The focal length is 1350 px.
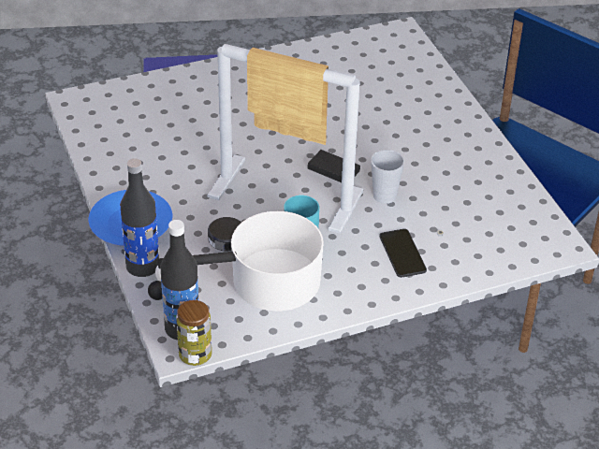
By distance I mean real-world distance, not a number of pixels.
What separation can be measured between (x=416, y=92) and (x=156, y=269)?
943 millimetres

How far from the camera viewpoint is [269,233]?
3049mm

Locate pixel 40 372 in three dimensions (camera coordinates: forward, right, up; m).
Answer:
(3.982, -0.762, -0.437)

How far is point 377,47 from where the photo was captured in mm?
3675

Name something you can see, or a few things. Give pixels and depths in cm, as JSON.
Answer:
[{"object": "phone", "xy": [402, 253], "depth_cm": 307.5}, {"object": "box", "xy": [328, 166], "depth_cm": 327.5}]

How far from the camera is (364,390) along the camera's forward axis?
12.974 feet

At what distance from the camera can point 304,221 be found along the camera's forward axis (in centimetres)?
300.0

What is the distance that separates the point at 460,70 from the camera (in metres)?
5.12

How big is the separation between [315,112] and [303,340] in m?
0.51

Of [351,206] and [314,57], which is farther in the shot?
[314,57]

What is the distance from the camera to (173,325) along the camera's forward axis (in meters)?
2.85

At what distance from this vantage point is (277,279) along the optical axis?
2.88m

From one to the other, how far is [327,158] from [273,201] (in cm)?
18.8

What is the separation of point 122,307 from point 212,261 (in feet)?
4.43

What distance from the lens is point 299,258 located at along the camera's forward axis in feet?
10.04

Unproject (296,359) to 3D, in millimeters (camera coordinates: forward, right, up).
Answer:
(4037, -10, -404)

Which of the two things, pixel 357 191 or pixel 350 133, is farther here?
pixel 357 191

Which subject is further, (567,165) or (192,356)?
(567,165)
